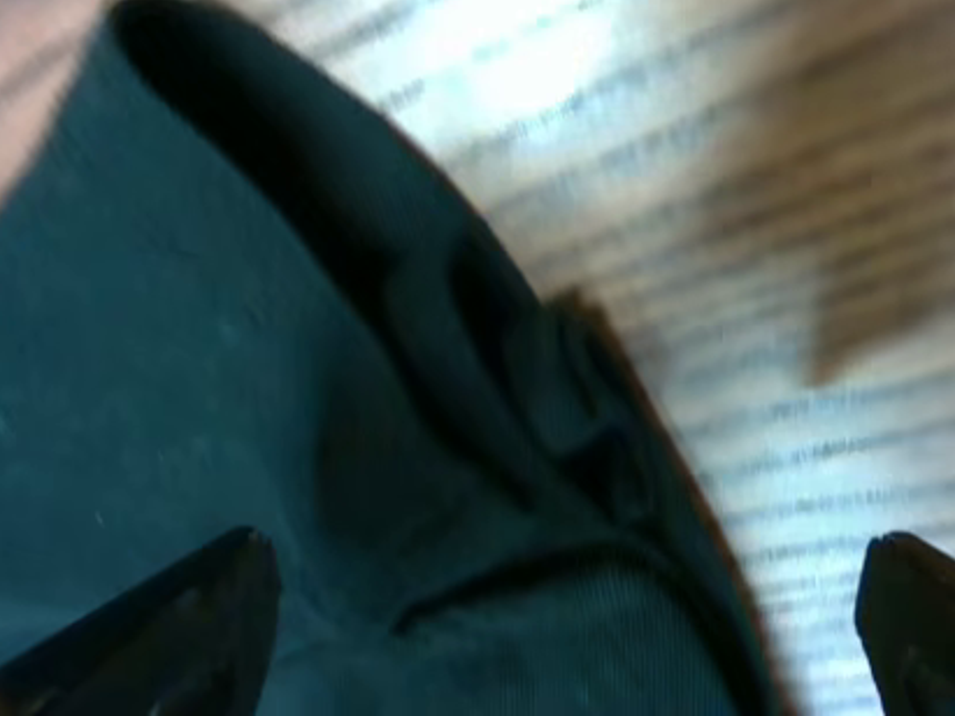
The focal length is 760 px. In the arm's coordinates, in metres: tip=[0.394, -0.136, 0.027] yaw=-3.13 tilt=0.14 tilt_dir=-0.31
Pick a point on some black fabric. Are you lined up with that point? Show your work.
Black fabric: at (245, 342)
Going straight down, the gripper lands at: (590, 444)
Gap right in the picture ≈ -0.058 m
Gap up in the picture ≈ 0.014 m
Picture right, in the arm's axes = (cos(yaw), sin(yaw)) = (cos(-3.13), sin(-3.13)) = (-1.000, -0.012)
Picture up, in the arm's axes = (-sin(yaw), cos(yaw)) = (0.012, -1.000)
Move = gap right * picture right + gap up * picture up = -0.058 * (-1.000, -0.012) + 0.014 * (0.012, -1.000) = (0.058, -0.013) m
New position = tip + move = (0.394, -0.136) + (0.058, -0.013) = (0.452, -0.149) m
Distance to move = sqrt(0.058^2 + (-0.013)^2) = 0.059 m
Lined up (within 0.02 m)? 0.059 >= 0.02, so no
